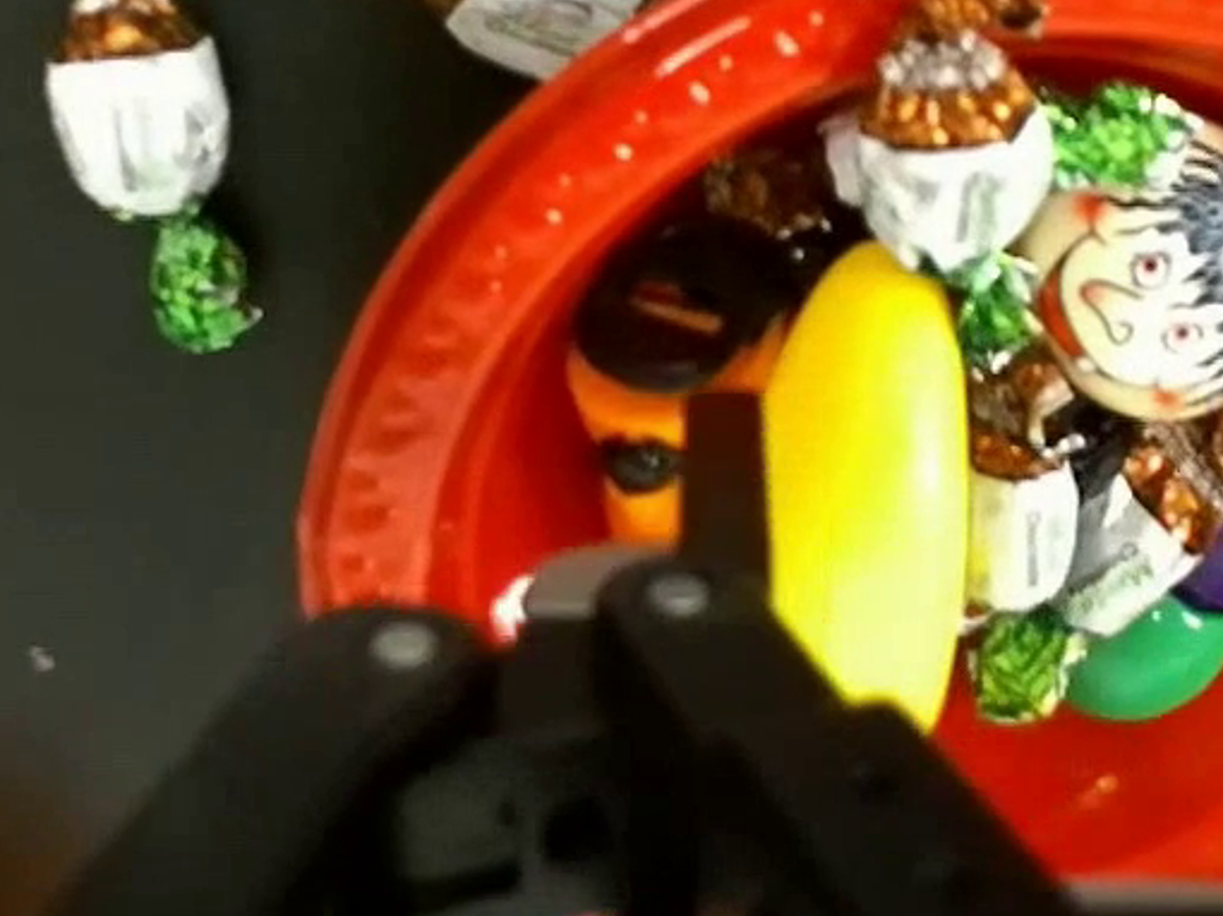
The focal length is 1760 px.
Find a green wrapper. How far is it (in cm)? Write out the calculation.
Pixel: (200, 269)
Edge pixels: (179, 214), (216, 348)
Span in the image = sqrt((216 - 179)**2 + (348 - 214)**2) = 139 px
Actual span ~ 1.9 cm
Distance from the camera = focal length * actual span / span in the image = 1760 * 1.9 / 139 = 24.1 cm
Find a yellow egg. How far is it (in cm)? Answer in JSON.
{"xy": [862, 408], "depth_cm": 19.8}
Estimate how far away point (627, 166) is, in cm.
19.2
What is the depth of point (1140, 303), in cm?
20.7
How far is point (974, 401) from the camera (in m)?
0.219
